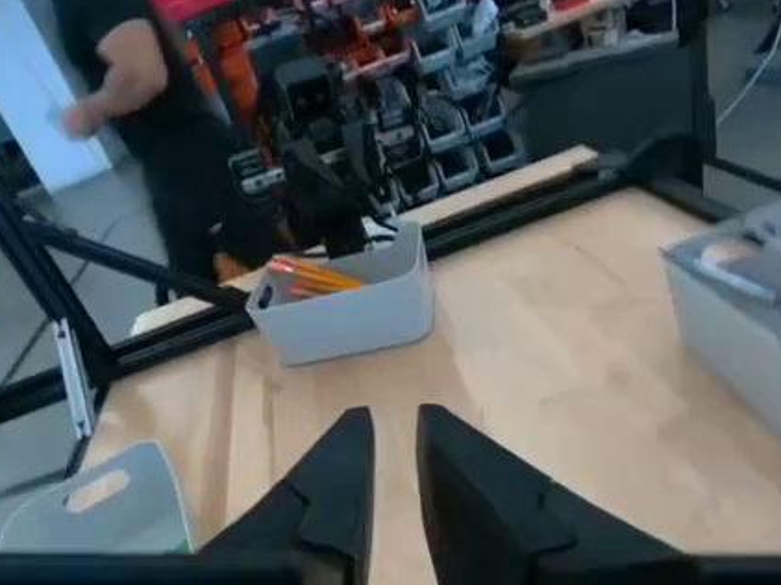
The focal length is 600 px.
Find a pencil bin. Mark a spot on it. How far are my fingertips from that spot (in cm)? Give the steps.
Where the fingertips would meet: pixel (392, 427), depth ≈ 10.9 cm
Pencil bin: pixel (371, 317), depth ≈ 61.3 cm
Ahead = object depth − fingertip depth = 61.3 − 10.9 = 50.4 cm
Right of the fingertips ≈ 2.7 cm
Down from the fingertips ≈ -2.7 cm
Straight-line distance = √(ahead² + right² + down²) = √(50.4² + 2.7² + (-2.7)²) = 50.5 cm
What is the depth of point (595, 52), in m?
1.95
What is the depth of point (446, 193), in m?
2.34
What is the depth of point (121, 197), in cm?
482.4
